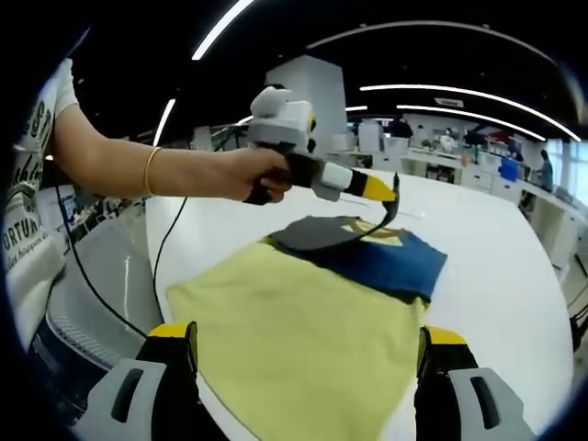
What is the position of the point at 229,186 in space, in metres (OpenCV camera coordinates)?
(-0.081, -0.054, 0.196)

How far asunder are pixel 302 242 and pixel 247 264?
0.370ft

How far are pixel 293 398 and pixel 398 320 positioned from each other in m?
0.147

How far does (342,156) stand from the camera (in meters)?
2.846

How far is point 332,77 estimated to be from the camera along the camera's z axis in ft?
9.149

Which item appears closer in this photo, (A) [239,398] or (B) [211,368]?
(A) [239,398]

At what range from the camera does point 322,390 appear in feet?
0.466

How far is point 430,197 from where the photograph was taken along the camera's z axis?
0.595 meters

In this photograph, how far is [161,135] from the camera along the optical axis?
3.474 m

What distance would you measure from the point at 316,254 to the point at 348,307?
0.130 meters

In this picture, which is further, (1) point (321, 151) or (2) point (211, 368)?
(1) point (321, 151)

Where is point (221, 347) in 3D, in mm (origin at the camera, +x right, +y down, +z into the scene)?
(-99, 133, 192)

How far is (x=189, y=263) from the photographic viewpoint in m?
0.361

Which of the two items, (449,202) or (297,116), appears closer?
(297,116)

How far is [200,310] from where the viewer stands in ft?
0.805

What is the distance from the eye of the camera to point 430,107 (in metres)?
3.496

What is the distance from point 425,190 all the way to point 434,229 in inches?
14.82

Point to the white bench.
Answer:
[514, 276]
